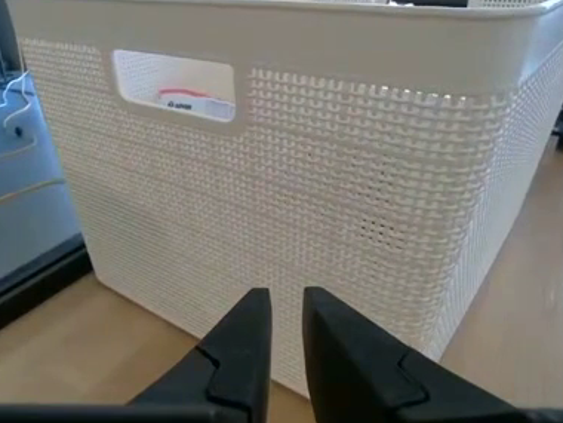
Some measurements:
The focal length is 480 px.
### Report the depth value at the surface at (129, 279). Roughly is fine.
0.33 metres

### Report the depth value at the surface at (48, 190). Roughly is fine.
2.49 metres

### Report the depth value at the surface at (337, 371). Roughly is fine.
0.08 metres

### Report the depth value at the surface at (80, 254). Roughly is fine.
0.38 metres

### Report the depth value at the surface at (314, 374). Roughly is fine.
0.09 metres

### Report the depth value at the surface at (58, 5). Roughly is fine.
0.22 metres

